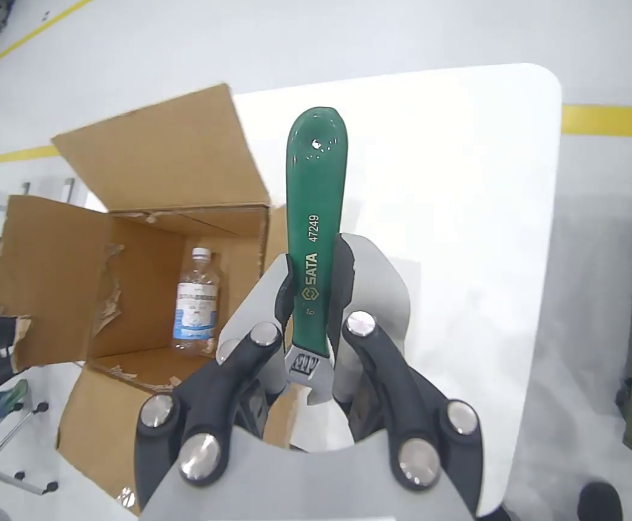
greater camera distance (the surface at (384, 29), the surface at (3, 324)): the surface at (3, 324)
depth reading for the green-handled wrench seen at (315, 193): 11 centimeters
the surface at (163, 380) range from camera: 39 centimeters
nearer the camera, the surface at (275, 40) or the surface at (175, 101): the surface at (175, 101)
closer to camera (the surface at (223, 37) vs the surface at (530, 184)): the surface at (530, 184)
